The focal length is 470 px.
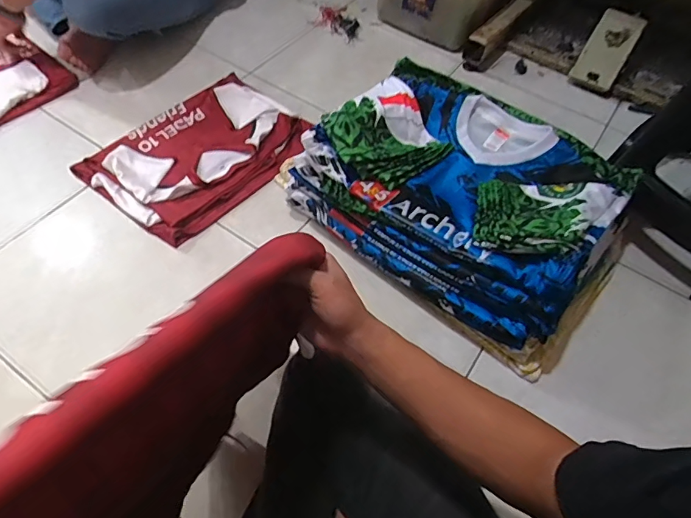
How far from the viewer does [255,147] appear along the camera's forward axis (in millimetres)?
979

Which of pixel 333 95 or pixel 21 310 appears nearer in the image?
pixel 21 310

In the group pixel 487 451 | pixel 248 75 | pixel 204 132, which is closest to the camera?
pixel 487 451

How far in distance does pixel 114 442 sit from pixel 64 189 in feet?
1.93

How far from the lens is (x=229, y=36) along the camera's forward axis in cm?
121.1

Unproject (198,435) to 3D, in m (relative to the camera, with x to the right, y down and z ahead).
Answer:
(-0.187, 0.224, 0.597)

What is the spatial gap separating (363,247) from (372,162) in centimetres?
14.8

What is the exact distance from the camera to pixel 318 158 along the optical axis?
0.79 meters

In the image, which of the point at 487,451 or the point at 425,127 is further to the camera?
the point at 425,127

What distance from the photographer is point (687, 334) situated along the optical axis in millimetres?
786

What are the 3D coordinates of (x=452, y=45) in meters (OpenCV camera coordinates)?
(0.261, -0.523, 1.154)

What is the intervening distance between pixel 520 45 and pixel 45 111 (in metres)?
1.10

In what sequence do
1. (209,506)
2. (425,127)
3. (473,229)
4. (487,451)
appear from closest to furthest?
(487,451)
(209,506)
(473,229)
(425,127)

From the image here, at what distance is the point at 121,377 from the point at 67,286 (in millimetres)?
667

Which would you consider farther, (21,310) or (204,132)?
(204,132)

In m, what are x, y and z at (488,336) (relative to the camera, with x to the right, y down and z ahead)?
(0.223, 0.121, 0.736)

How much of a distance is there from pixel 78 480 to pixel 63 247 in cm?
49.5

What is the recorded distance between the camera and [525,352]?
72.8 cm

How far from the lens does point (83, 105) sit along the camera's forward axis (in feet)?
3.36

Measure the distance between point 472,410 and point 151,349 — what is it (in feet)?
1.06

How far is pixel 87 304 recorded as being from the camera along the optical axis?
2.572ft

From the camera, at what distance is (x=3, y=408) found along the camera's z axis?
2.249 feet

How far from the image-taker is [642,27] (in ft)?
2.94
